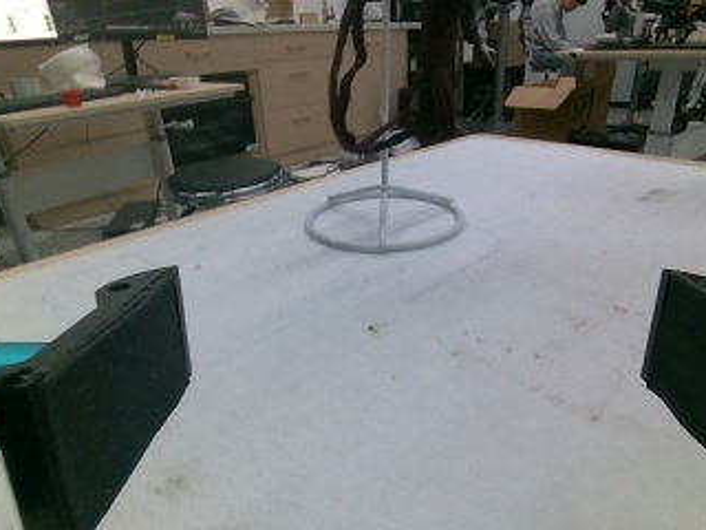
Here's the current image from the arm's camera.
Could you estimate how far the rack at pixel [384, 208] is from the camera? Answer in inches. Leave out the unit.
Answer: 15.8
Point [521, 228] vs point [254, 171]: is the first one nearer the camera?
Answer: yes
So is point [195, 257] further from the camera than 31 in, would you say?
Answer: no
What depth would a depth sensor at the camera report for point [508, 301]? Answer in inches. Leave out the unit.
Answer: 11.5
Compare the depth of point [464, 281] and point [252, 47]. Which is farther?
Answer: point [252, 47]
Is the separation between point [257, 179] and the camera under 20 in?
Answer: no
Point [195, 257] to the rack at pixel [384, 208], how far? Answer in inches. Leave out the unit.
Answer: 6.2
